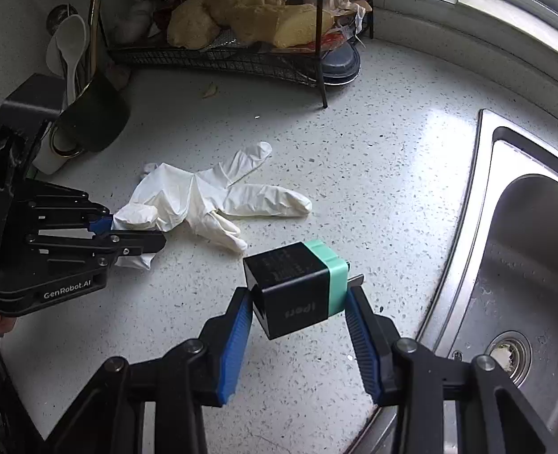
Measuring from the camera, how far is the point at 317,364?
0.18 m

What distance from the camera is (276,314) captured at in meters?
0.10

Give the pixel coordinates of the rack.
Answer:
(322, 16)

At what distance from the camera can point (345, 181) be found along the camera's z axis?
0.750 ft

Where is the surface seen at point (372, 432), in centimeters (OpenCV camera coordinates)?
(6.8, 15.8, 15.3)

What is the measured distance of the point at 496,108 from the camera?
8.68 inches

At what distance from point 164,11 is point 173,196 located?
308mm

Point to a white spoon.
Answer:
(67, 45)

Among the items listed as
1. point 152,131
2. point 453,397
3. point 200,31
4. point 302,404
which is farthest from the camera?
point 152,131

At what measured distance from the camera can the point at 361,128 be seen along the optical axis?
0.24m

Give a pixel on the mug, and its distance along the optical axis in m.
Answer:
[96,116], 0.269 m

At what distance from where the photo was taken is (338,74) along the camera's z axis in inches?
9.48

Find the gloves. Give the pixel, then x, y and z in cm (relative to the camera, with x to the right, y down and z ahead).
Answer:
[208,197], at (-6.2, -2.6, 22.9)

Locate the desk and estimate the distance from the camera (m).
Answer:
[386, 169], 0.224 m

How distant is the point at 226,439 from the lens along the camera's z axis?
0.17 metres

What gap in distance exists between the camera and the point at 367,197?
0.22 metres

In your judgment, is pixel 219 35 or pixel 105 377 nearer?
pixel 105 377

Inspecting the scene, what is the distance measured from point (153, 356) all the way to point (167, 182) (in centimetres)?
15.8

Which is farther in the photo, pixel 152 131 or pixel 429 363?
pixel 152 131

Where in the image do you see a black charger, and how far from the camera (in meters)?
[293, 292], 0.098 meters

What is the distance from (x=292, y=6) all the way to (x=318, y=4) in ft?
0.19

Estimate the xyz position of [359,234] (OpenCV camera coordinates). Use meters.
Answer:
(0.064, 0.006, 0.210)

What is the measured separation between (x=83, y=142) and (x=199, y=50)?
0.22m
